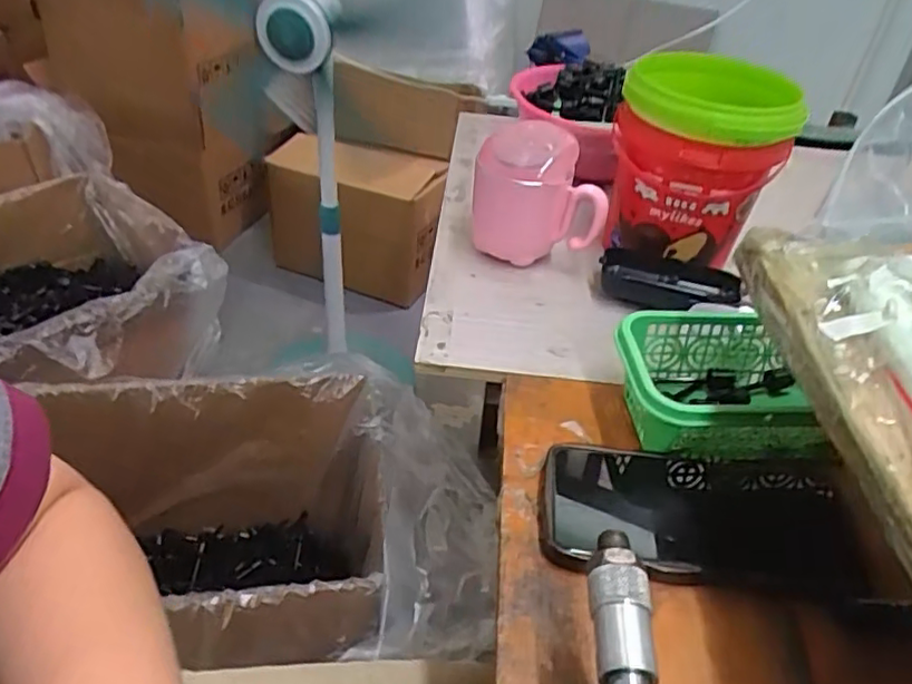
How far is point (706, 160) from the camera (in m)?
0.508
